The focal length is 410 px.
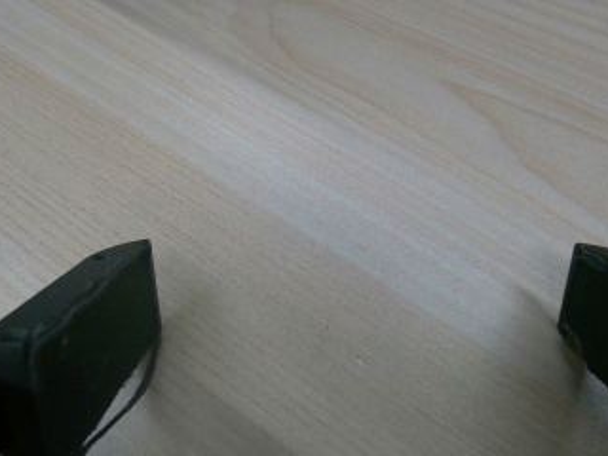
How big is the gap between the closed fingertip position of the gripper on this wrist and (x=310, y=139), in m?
0.036

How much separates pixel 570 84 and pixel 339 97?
0.075m

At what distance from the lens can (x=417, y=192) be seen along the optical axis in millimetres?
112

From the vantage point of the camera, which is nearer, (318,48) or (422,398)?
(422,398)

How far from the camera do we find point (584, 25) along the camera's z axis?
0.141 meters

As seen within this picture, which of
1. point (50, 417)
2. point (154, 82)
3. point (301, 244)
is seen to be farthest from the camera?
point (154, 82)

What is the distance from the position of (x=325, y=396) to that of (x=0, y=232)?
0.310ft

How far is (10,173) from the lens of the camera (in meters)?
0.120

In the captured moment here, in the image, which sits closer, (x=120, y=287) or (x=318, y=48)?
(x=120, y=287)

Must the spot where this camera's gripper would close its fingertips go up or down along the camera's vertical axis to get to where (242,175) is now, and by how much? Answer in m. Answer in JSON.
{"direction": "up", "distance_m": 0.021}

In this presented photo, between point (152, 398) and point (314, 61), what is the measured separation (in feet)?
0.358

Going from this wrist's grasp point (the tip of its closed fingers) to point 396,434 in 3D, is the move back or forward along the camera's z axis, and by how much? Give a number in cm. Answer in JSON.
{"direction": "back", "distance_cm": 2.6}

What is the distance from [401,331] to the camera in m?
0.096

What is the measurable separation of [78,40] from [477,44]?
0.137 metres

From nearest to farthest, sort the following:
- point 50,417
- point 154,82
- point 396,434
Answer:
point 50,417
point 396,434
point 154,82

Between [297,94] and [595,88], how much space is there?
9.5 centimetres

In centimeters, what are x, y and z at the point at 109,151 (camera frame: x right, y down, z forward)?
(-5.7, -2.3, 12.3)

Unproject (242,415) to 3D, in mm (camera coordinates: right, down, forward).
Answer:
(-13, 40, 89)

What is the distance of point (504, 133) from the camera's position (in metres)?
0.121

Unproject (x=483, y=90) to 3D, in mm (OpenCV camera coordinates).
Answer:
(57, -44, 129)

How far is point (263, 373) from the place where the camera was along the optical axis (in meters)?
0.093

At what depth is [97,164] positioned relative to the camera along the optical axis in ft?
0.396

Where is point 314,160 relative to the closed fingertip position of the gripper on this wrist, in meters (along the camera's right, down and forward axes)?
(-0.010, -0.026, 0.007)

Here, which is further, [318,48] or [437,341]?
[318,48]

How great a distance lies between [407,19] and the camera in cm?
14.5

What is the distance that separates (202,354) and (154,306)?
17 mm

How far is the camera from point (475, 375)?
0.091 m
